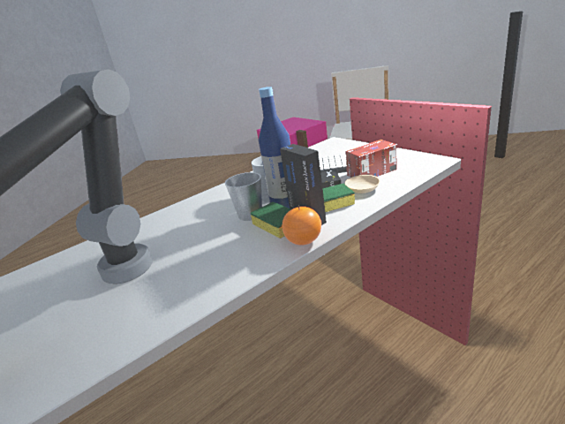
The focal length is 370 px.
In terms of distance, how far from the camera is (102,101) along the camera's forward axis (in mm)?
692

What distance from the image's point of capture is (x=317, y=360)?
1.558m

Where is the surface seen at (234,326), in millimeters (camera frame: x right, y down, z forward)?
(-233, 553, 1812)

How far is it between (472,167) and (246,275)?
2.784 feet

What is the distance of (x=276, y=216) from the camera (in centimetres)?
86.8

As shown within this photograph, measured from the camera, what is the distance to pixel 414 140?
1.311 meters

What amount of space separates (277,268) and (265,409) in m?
0.906

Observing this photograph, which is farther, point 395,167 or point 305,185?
point 395,167

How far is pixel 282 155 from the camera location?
84.7 cm

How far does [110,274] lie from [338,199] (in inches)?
21.04

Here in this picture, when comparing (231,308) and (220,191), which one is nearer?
(231,308)

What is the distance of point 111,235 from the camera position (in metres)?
0.731

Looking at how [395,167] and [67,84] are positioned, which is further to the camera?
[395,167]

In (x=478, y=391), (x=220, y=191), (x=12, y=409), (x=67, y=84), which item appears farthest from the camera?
(x=478, y=391)

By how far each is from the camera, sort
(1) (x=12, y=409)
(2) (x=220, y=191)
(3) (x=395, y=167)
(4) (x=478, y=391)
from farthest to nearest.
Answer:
(4) (x=478, y=391)
(2) (x=220, y=191)
(3) (x=395, y=167)
(1) (x=12, y=409)

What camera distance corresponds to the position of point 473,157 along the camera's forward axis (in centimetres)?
117.0

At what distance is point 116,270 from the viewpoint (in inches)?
30.22

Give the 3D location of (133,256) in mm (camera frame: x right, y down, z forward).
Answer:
(-318, 95, 801)

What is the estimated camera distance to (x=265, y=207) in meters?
0.922

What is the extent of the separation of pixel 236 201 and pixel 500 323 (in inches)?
52.20

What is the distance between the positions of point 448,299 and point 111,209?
129.2 cm

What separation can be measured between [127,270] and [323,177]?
55.8 centimetres

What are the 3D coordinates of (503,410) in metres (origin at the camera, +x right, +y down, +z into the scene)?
(0.745, 0.668, 1.262)
